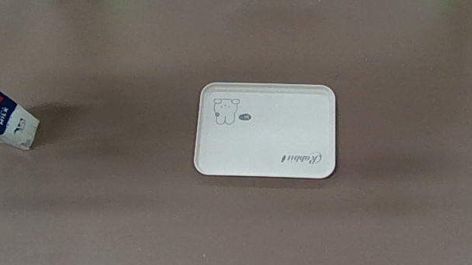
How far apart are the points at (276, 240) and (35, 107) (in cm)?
62.9
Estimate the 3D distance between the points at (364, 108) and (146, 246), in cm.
55.9
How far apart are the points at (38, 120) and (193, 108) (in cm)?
35.2
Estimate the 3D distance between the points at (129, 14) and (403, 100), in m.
0.69
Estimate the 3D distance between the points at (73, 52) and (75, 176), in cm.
31.0
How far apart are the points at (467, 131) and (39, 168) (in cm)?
94.6
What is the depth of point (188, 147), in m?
1.12
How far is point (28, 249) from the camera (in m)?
1.06
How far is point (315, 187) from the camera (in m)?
1.08
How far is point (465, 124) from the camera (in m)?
1.13
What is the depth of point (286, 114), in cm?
114.5
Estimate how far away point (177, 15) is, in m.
1.24
